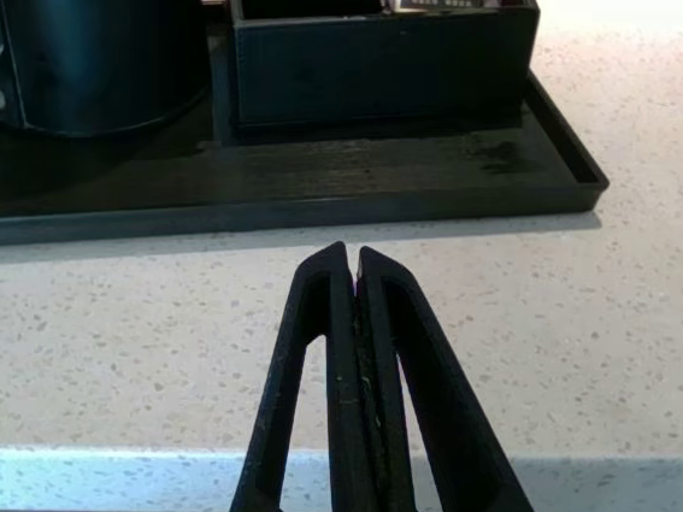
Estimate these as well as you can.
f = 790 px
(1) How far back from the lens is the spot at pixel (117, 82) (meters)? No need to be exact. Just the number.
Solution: 0.42
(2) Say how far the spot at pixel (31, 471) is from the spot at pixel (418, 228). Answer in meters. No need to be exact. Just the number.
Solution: 0.21
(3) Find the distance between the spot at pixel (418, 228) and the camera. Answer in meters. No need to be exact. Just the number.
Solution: 0.39
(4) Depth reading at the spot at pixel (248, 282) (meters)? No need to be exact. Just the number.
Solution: 0.36
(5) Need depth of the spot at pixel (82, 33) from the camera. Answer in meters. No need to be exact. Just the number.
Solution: 0.40
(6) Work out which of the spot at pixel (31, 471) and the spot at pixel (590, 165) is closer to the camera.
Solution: spot at pixel (31, 471)
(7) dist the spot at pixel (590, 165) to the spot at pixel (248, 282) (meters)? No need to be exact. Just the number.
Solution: 0.19
